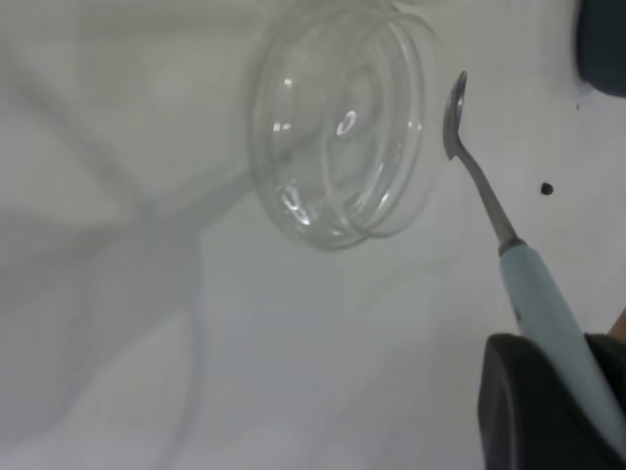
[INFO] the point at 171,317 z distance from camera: 0.181 m
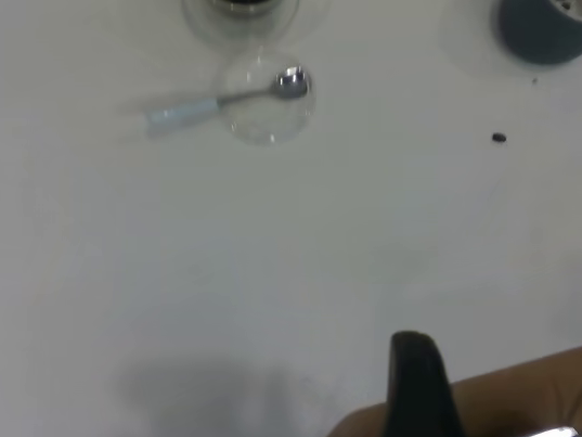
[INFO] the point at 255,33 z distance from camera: 0.589 m
